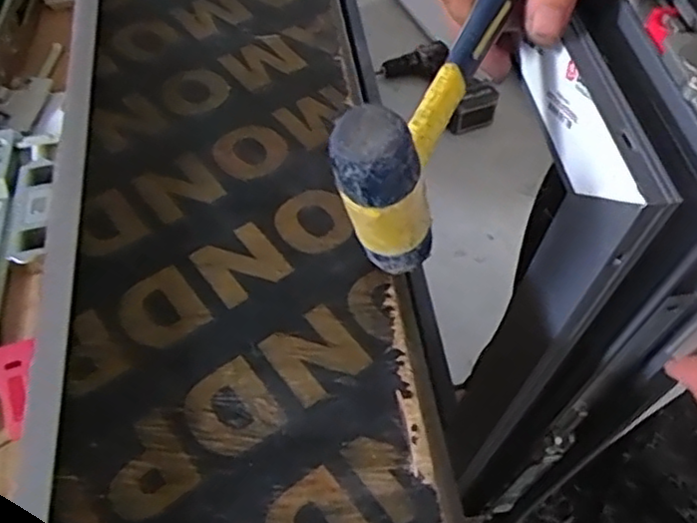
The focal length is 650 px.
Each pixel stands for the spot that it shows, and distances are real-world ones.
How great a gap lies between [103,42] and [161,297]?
0.555ft

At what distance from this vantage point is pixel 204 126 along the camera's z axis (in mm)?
321

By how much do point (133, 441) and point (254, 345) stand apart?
55 millimetres

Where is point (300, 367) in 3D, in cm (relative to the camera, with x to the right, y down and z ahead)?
(-1.8, 4.1, 24.8)

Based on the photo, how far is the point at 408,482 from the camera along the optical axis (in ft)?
0.737

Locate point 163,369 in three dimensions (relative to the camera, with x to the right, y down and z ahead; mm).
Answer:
(-70, 41, 245)

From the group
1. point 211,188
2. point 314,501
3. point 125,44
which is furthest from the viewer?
point 125,44

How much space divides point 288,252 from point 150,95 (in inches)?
4.80

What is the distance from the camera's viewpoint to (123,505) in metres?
0.217

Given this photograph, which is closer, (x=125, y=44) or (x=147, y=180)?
(x=147, y=180)

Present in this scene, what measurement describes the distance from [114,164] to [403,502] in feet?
0.653

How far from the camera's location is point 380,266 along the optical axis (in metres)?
0.265

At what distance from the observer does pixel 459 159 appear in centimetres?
155.0

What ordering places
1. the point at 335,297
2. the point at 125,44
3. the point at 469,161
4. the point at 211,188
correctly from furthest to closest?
the point at 469,161, the point at 125,44, the point at 211,188, the point at 335,297

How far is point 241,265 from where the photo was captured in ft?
0.896

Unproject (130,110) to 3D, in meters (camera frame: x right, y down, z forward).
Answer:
(-0.109, -0.075, 0.323)

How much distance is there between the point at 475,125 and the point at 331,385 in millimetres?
1370

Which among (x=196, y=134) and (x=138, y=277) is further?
(x=196, y=134)

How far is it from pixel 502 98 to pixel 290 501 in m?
1.416

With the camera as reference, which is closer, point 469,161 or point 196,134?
point 196,134

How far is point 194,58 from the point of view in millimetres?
350

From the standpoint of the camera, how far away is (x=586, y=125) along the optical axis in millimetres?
266

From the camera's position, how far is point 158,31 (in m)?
0.362
